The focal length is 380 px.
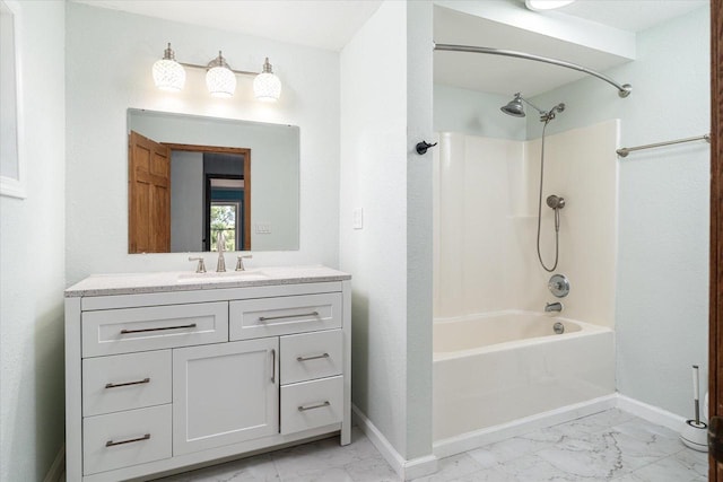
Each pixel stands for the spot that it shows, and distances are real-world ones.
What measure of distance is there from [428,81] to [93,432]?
2042 mm

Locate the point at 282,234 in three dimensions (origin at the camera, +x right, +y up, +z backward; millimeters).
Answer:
(-478, 41, -2320)

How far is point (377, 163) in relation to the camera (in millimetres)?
1955

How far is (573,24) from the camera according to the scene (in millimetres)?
2111

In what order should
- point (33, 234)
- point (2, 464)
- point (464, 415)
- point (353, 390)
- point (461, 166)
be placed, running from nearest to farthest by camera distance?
1. point (2, 464)
2. point (33, 234)
3. point (464, 415)
4. point (353, 390)
5. point (461, 166)

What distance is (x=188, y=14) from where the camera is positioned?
1997mm

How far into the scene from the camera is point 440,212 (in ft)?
9.24

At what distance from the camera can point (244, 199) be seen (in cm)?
225

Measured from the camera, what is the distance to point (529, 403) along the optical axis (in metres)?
2.10

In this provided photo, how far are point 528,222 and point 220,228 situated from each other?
235cm

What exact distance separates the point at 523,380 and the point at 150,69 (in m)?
2.62

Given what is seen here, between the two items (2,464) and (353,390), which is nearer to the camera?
(2,464)

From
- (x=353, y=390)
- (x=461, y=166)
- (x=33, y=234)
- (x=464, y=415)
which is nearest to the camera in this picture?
(x=33, y=234)

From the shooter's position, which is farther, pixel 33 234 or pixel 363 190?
pixel 363 190

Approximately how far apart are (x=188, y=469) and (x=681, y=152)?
2998mm

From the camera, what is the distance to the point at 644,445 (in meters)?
1.96

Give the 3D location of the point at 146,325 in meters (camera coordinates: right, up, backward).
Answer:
(-0.90, -0.36, -1.60)

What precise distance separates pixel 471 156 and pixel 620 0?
1.22 meters

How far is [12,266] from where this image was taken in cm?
130

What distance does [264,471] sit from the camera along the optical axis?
177 centimetres

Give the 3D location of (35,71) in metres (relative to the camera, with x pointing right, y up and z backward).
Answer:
(-1.29, 0.67, -1.50)

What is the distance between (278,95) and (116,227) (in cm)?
113

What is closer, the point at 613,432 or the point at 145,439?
the point at 145,439
